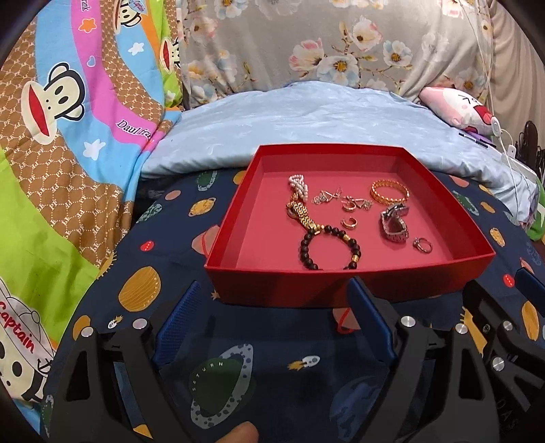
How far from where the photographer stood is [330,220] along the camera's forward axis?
9.12 inches

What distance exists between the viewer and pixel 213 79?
2.899 ft

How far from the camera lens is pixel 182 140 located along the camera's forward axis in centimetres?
42.4

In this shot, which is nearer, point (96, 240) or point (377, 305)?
point (377, 305)

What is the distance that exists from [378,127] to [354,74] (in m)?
0.66

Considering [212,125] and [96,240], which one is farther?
[212,125]

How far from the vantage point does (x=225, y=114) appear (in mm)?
616

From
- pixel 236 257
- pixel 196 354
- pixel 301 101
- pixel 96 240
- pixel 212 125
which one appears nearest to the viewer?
pixel 196 354

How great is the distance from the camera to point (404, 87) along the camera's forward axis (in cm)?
76.1

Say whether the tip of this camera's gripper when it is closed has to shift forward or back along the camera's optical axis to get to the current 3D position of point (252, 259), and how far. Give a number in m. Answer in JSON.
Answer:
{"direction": "forward", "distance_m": 0.066}

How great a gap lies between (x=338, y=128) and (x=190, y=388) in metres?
0.48

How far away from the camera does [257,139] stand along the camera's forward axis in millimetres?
372

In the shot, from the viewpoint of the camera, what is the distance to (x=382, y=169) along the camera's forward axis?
0.31m

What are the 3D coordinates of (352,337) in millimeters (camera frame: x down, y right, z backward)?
(84, 57, -127)

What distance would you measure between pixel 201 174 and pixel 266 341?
0.30m

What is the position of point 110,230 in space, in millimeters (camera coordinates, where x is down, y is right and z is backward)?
(15, -255, -257)

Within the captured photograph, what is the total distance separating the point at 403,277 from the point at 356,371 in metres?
0.07

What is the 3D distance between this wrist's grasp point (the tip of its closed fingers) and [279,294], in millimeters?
20

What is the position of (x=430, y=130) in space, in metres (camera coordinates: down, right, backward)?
(-0.277, 0.482, -0.459)

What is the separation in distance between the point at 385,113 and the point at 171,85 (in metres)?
0.87

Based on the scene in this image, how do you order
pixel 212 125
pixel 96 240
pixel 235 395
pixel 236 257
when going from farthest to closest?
pixel 212 125, pixel 96 240, pixel 236 257, pixel 235 395

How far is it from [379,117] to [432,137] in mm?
194

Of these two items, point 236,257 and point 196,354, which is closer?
point 196,354

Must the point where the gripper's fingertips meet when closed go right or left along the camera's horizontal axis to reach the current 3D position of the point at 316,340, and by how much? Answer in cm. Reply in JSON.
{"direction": "right", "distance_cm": 3.2}

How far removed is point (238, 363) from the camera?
0.398ft

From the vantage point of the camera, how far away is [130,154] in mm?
355

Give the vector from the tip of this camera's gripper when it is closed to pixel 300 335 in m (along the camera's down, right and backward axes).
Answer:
(0.048, 0.021, -0.005)
